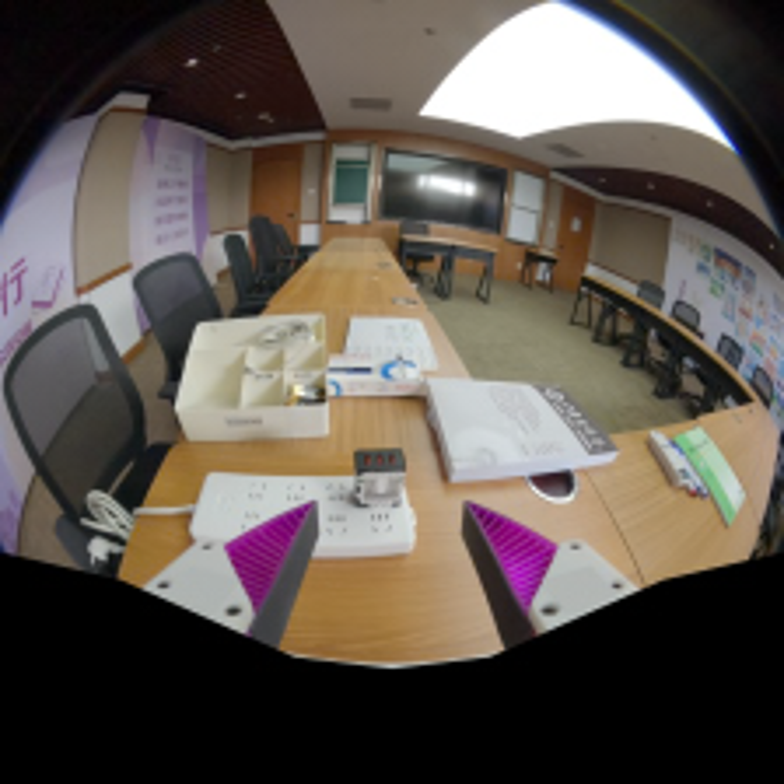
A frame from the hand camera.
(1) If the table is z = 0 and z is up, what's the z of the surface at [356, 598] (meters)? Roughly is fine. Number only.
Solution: 0.00
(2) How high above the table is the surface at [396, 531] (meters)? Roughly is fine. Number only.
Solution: 0.03
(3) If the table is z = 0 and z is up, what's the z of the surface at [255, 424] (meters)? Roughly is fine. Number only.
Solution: 0.03
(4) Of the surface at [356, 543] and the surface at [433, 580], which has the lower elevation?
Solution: surface at [433, 580]
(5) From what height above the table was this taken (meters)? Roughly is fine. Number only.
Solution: 0.28
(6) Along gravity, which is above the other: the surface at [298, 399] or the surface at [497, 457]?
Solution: surface at [298, 399]
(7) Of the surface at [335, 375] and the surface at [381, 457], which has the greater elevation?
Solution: surface at [381, 457]
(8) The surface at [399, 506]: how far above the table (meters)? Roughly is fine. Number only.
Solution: 0.03
